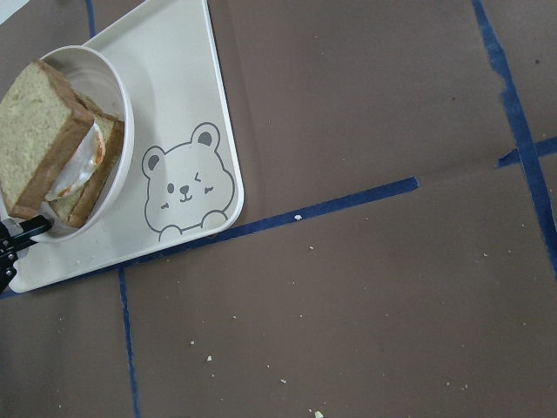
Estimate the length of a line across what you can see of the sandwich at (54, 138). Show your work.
Actual span: about 13.6 cm
Edge pixels: (15, 217), (78, 92)
Span in pixels = sqrt((78 - 15)^2 + (217 - 92)^2) = 140 px
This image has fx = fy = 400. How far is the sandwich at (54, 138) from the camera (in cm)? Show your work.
Depth = focal length * actual span / span in pixels = 400 * 13.6 / 140 = 38.9 cm
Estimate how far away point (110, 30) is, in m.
0.463
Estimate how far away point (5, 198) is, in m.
0.387
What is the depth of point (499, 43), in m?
0.277
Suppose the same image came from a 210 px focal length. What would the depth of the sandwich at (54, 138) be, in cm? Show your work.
Depth = focal length * actual span / span in pixels = 210 * 13.6 / 140 = 20.4 cm
